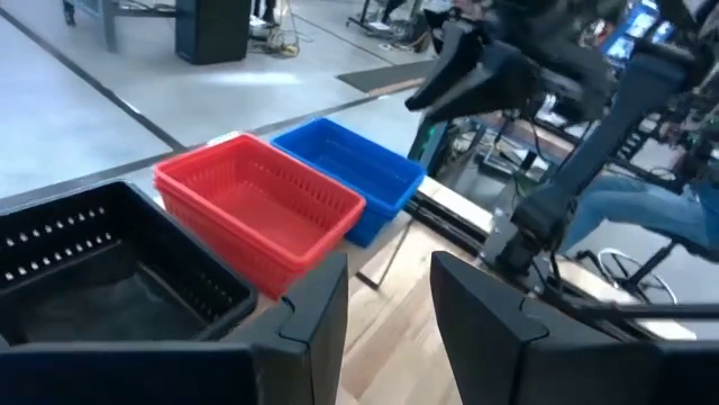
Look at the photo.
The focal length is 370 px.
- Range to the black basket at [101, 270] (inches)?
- around 11.1 in
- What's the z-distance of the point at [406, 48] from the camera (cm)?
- around 542.6 cm
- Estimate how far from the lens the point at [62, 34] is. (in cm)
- around 277.0 cm
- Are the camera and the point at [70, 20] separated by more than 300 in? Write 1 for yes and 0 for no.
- 0
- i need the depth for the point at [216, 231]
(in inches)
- around 11.7 in
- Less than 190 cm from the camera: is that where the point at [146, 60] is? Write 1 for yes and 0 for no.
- 0
